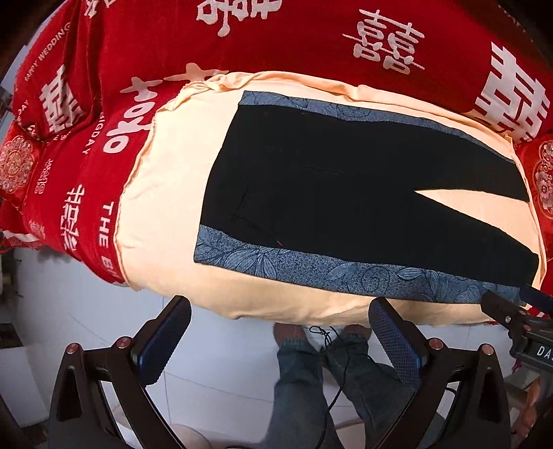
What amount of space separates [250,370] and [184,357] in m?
0.311

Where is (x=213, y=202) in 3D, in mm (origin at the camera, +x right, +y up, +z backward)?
(-101, 53, -324)

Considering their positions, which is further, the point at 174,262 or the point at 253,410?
the point at 253,410

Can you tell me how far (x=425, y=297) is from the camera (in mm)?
287

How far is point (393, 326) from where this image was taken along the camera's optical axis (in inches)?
3.22

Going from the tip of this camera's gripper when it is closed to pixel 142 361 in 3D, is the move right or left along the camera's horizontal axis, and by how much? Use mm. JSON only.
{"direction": "left", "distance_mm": 53}

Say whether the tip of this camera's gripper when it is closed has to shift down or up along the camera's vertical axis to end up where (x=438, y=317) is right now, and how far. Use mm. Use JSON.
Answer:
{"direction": "down", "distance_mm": 120}

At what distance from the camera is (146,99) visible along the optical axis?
17.70 inches

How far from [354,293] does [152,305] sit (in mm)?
904

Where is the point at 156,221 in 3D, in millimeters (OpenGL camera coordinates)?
(-221, 26, -346)

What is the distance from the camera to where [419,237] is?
29.3cm

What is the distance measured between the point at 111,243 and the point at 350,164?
500 mm

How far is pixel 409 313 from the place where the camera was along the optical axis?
30.4cm

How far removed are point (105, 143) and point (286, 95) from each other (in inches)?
20.12

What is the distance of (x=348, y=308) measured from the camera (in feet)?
1.100

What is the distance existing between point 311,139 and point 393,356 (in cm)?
35.0

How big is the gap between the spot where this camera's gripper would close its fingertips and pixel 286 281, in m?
0.184

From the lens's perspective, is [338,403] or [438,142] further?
[338,403]

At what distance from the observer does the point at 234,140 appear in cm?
34.8

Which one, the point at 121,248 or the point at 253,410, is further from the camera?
the point at 253,410

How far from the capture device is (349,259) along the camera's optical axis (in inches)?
11.68

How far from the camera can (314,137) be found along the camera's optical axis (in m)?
0.346

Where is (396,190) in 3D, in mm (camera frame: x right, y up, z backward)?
(197, 76, -313)

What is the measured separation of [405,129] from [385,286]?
1.032 ft

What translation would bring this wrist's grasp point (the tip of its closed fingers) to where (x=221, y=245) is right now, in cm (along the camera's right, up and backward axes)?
(-8.4, 2.0, -18.4)
